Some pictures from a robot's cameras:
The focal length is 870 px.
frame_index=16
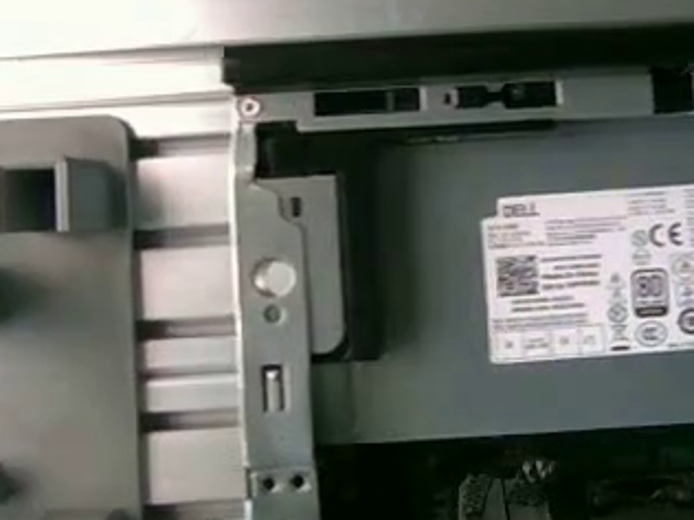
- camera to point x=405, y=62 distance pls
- 21 centimetres
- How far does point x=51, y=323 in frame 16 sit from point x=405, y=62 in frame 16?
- 24 centimetres
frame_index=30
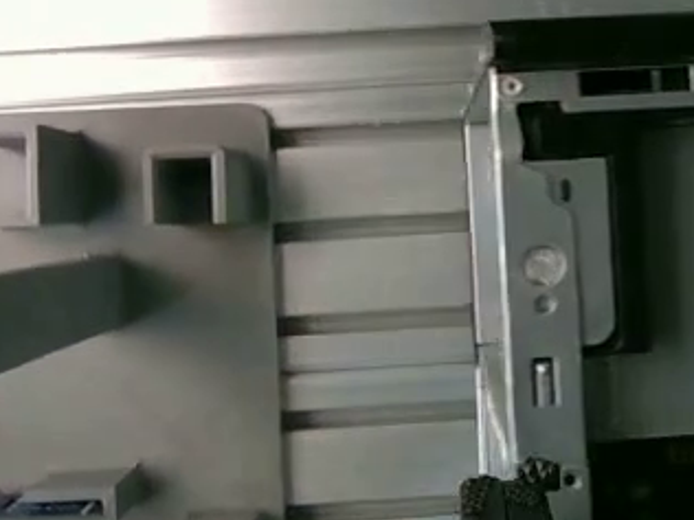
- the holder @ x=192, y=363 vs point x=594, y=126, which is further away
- the holder @ x=192, y=363
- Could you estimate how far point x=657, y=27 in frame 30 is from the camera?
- 19 centimetres
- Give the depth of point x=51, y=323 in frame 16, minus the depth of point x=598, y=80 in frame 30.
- 20 centimetres
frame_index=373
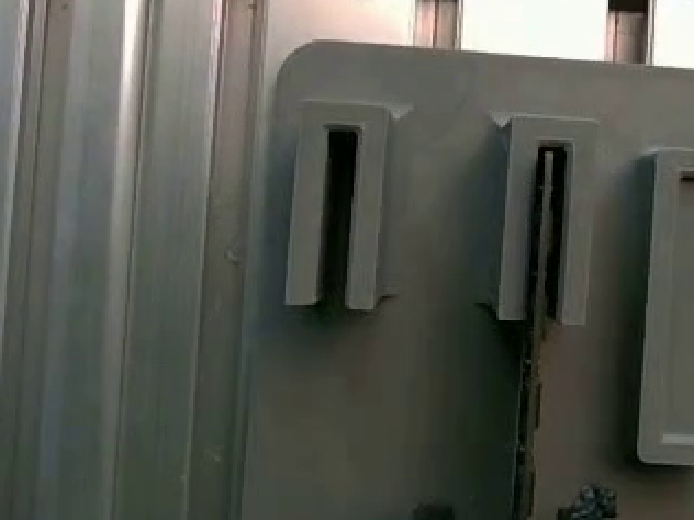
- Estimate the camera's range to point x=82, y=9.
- 18 centimetres
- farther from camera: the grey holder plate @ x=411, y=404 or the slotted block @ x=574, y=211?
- the grey holder plate
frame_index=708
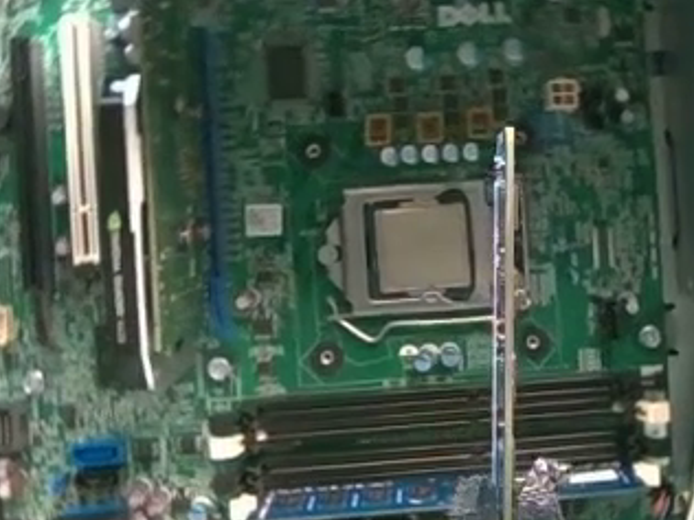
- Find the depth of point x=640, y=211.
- 31 centimetres
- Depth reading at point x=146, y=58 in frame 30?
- 37 centimetres
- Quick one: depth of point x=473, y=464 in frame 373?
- 17 centimetres
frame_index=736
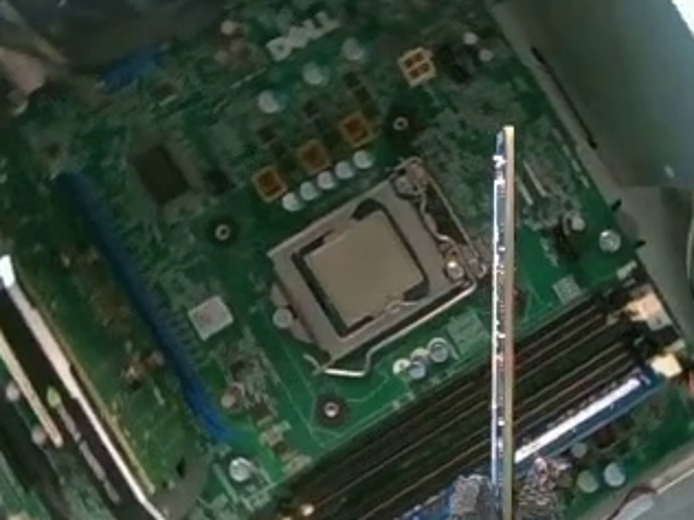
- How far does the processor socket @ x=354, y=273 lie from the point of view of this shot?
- 31 centimetres
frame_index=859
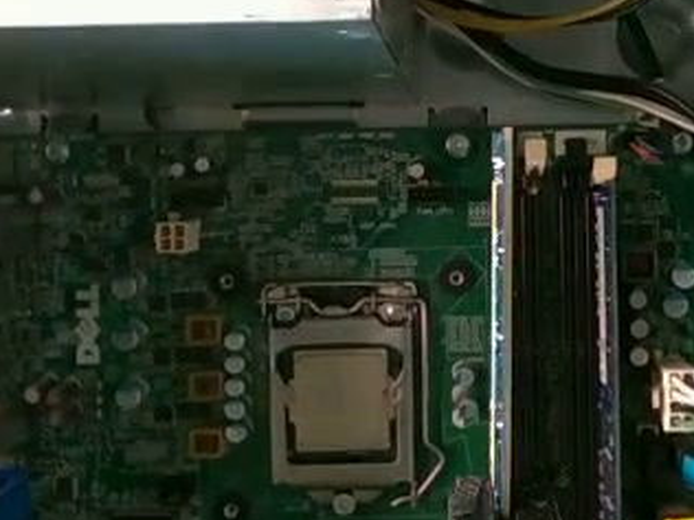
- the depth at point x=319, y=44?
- 17 centimetres
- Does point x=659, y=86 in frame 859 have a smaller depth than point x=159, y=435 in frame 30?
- yes
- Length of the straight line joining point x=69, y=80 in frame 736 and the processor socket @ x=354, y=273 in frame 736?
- 12 centimetres
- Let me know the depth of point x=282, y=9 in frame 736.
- 31 centimetres
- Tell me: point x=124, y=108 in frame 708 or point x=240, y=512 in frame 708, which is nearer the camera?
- point x=124, y=108 in frame 708
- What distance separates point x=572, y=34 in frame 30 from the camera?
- 19 centimetres
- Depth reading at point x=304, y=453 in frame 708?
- 32 centimetres
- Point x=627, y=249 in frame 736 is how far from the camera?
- 31 centimetres
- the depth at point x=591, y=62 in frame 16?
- 21 centimetres
